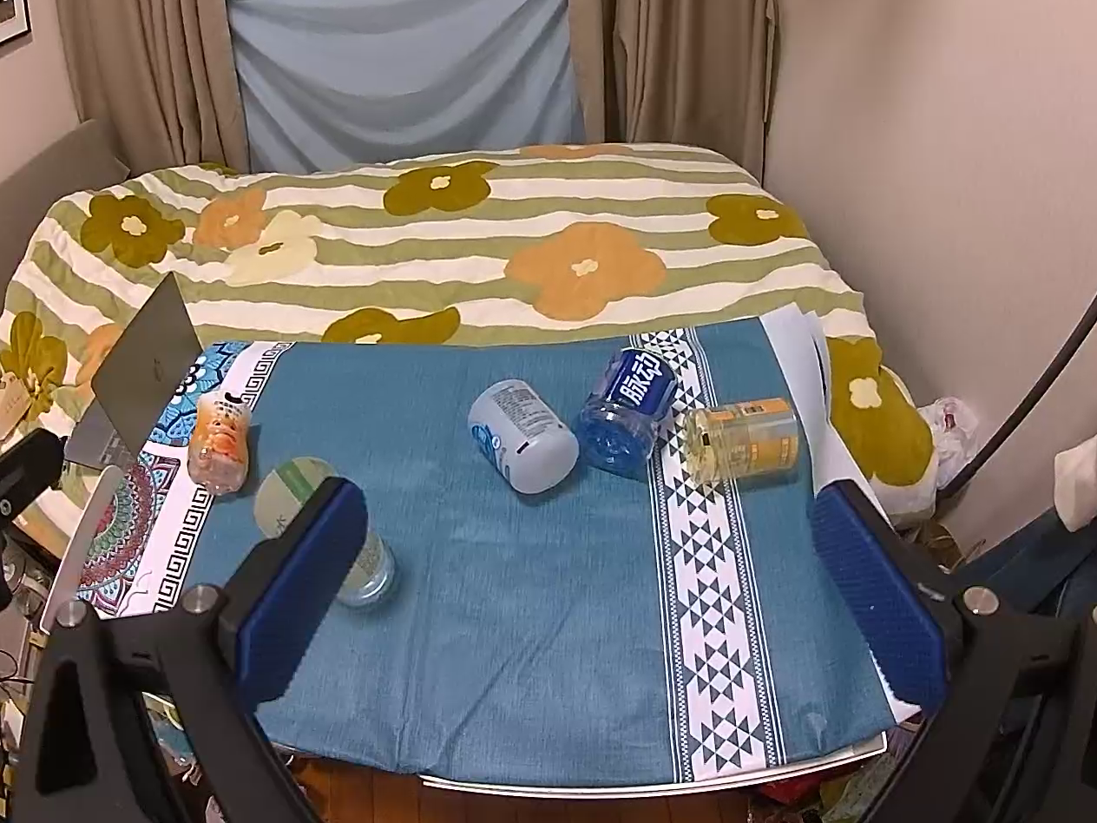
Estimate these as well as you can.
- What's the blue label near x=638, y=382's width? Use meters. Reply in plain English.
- The blue label near x=638, y=382 is approximately 0.057 m in width.
